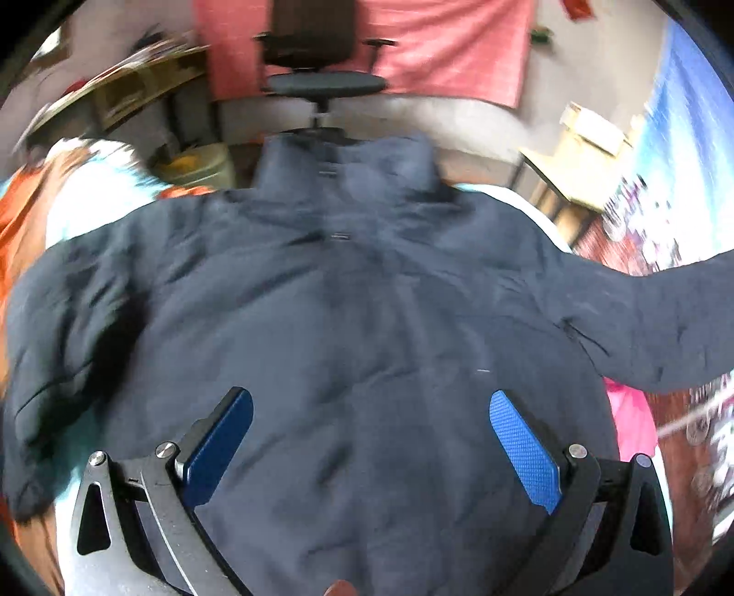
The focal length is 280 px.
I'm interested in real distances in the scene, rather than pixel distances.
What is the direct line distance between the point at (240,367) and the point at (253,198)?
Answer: I'd say 20.4 centimeters.
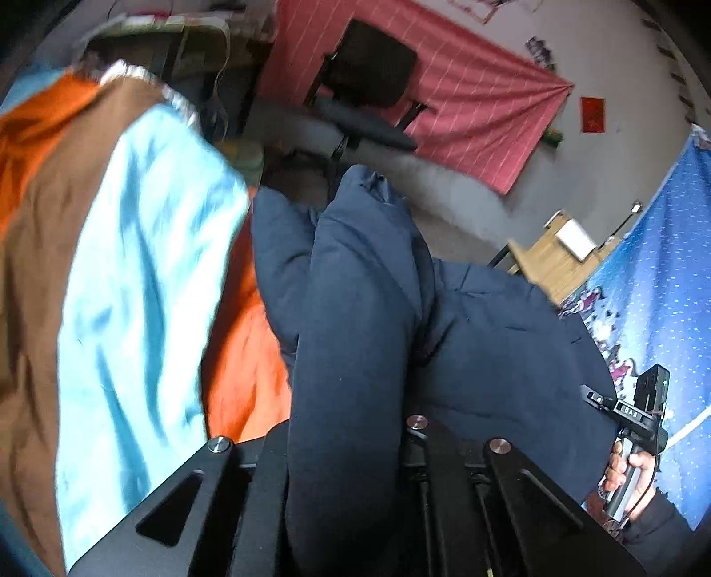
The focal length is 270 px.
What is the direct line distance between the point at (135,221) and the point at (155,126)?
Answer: I'd say 14.9 centimeters.
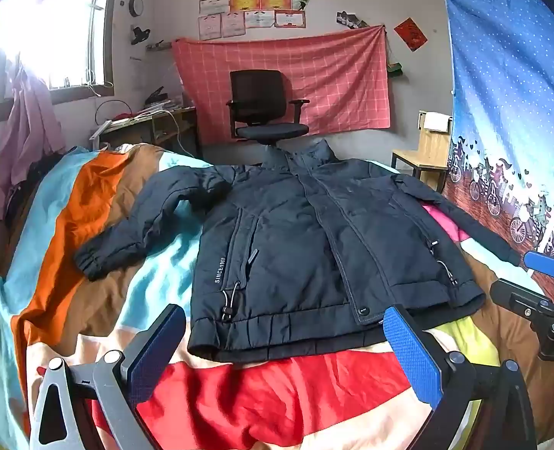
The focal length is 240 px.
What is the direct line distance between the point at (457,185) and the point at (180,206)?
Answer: I'd say 129.7 centimeters.
